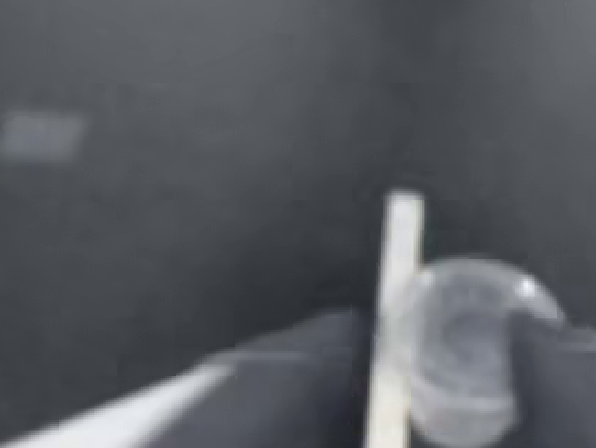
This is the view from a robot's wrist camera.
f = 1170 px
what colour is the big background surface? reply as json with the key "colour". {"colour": "dark grey"}
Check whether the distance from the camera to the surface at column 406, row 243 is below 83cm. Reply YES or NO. YES
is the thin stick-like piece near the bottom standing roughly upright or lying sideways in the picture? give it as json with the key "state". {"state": "roughly upright"}
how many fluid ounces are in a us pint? there are 16 us fluid ounces in a us pint.
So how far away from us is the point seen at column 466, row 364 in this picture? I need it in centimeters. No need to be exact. 27
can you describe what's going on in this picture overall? it's a blurry close-up of a dark grey surface with dark gripper-like fingers along the bottom. a clear, rounded object sits by the right-hand finger, next to a thin pale stick-like piece. there's also a faint lighter grey patch on the left and a white edge in the bottom left corner.
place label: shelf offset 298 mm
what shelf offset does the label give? the label gives a shelf offset of 298 mm.
